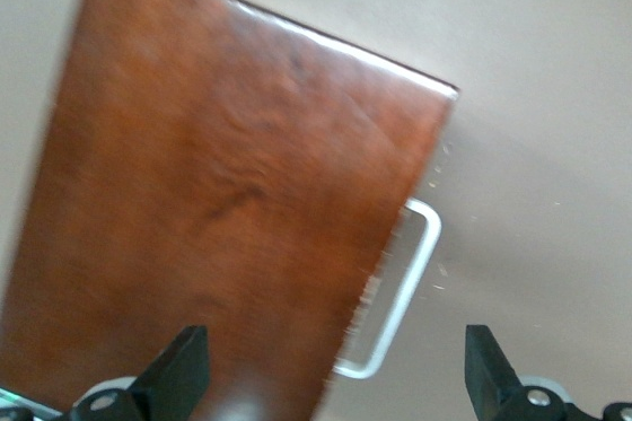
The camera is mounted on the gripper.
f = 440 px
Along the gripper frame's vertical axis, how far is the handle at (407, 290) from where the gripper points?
down 107 mm
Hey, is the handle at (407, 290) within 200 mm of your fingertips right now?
nope
